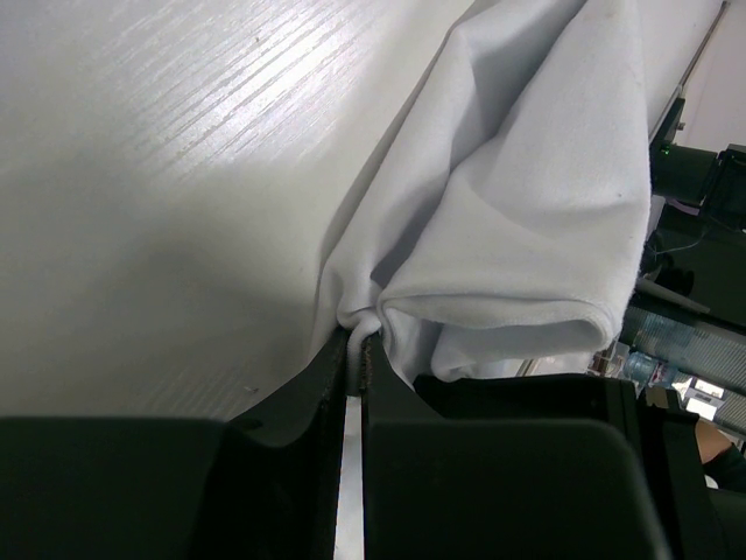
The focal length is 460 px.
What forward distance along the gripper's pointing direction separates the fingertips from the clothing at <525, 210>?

3.5cm

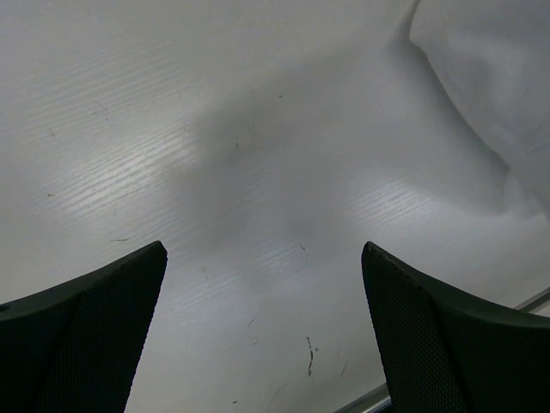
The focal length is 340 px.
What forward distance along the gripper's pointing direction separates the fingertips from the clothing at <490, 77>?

19.3cm

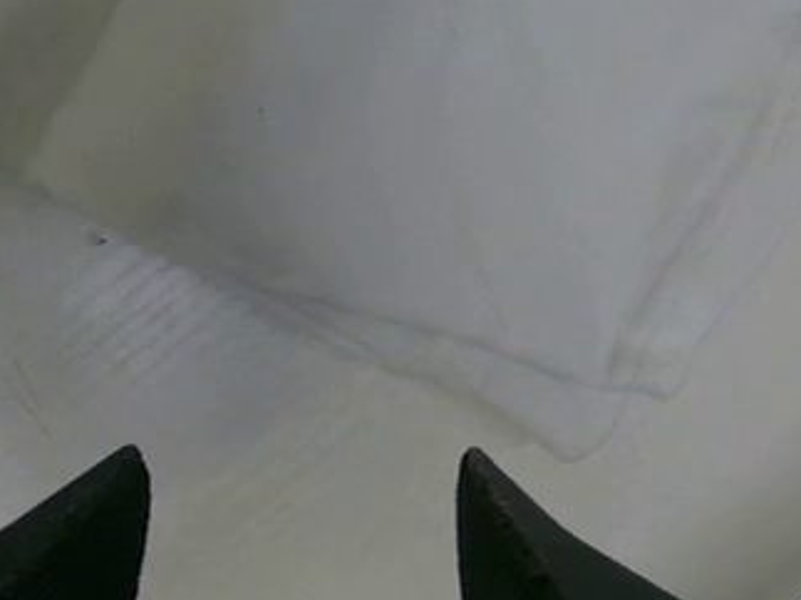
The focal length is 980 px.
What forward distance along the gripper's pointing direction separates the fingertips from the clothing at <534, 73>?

9.9cm

